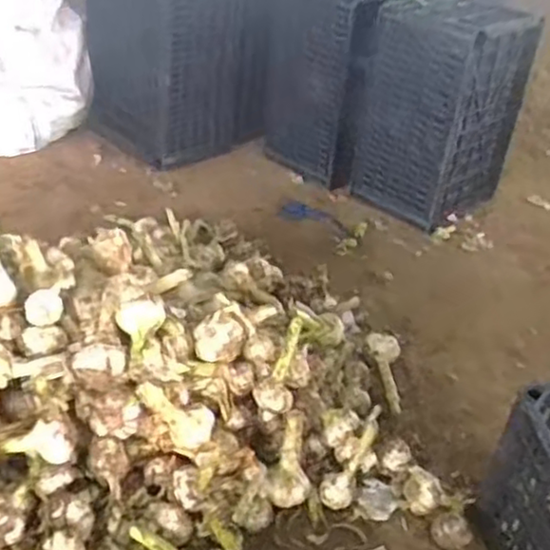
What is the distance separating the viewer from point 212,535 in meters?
0.820

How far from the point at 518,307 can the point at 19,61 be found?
3.924ft

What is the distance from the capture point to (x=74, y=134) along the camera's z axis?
179.5 centimetres

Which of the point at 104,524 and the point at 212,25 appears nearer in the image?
the point at 104,524

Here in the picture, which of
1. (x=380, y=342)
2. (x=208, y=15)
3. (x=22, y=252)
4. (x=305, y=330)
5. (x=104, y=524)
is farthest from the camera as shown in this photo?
(x=208, y=15)

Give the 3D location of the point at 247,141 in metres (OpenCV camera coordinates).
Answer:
(-0.071, -0.344, 1.786)

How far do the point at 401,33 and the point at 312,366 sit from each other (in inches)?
29.68

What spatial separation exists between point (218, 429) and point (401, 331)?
0.497 meters

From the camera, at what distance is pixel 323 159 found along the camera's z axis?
1.670 metres

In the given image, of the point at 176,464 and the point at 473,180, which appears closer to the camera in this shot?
the point at 176,464

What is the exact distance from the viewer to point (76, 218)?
147.0cm

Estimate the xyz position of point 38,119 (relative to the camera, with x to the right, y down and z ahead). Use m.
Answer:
(-0.566, -0.373, 1.668)

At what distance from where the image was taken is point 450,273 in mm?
1464

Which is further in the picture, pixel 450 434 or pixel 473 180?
pixel 473 180

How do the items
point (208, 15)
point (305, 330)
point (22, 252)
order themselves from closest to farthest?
point (22, 252)
point (305, 330)
point (208, 15)

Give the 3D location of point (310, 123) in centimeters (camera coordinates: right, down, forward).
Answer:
(8.3, -35.9, 164.3)

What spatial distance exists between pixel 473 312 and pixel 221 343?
25.99 inches

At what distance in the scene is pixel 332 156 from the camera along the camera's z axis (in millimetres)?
1635

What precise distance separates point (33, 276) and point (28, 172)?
77.6 cm

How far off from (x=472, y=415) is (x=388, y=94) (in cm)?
70.0

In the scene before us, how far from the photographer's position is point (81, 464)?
33.61 inches

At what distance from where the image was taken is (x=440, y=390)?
44.45 inches

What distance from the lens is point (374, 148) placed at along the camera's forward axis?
5.121 ft
